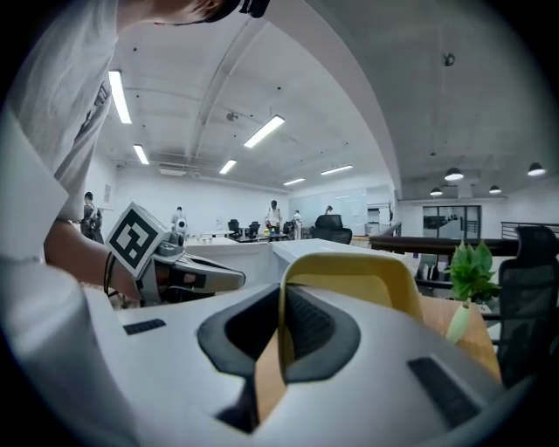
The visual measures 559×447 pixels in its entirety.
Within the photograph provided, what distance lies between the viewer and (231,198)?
546.1 cm

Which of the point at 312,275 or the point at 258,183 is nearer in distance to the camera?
the point at 312,275

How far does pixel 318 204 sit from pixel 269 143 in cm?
330.9

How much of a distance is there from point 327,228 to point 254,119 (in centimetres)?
307.3

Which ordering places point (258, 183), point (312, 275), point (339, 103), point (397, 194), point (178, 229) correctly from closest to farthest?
point (312, 275)
point (339, 103)
point (178, 229)
point (397, 194)
point (258, 183)

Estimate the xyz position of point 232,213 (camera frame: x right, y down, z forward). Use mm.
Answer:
(-2191, -202, 5462)

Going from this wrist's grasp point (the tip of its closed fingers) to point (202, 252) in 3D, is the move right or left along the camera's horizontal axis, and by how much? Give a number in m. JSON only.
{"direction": "left", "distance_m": 0.321}

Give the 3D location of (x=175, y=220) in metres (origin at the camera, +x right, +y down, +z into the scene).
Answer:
(-3.360, 0.073, 3.408)

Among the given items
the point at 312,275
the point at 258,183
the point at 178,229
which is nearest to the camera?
the point at 312,275

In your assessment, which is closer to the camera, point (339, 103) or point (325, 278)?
point (325, 278)

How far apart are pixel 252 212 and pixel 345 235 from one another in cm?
514.6

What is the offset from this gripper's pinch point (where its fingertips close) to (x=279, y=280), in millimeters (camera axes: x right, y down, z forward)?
(-14, 237, 468)

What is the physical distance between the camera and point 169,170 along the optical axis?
366.7cm

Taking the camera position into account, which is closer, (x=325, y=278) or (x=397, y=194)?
(x=325, y=278)

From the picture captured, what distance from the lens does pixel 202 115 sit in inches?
89.74

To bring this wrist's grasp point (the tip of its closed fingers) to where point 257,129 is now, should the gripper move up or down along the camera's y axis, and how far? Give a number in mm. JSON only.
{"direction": "up", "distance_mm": 2449}

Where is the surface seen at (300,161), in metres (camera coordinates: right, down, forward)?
(0.712, -2.317, 5.160)

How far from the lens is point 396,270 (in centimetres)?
12.9

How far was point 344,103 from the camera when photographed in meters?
2.146

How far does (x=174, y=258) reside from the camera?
0.460 ft

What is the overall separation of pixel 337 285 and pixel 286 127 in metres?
3.873

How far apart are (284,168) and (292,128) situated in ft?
8.845

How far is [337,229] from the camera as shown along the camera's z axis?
142.3 centimetres

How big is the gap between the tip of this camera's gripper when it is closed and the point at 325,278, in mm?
62

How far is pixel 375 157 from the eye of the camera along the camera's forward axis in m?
3.963

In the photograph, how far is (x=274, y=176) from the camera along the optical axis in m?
6.463

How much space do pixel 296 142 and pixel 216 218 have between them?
4143 mm
